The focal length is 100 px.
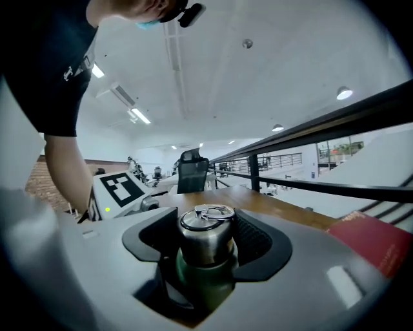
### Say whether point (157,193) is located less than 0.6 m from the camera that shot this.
No.

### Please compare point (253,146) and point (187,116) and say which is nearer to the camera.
Point (253,146).

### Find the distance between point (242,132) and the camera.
4.68 m.

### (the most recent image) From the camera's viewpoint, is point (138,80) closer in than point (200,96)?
Yes.

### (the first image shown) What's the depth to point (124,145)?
3.83 m.

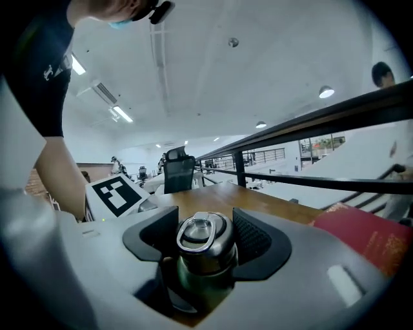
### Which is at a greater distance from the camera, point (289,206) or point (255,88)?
Point (255,88).

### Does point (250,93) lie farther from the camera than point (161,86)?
Yes.

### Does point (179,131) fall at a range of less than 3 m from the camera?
No.

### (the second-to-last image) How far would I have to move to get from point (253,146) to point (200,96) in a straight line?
3.53 m.

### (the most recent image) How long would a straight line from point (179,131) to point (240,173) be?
4.37 m.

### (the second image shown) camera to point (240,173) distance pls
0.69 m.

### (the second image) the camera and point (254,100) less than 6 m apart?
Yes.

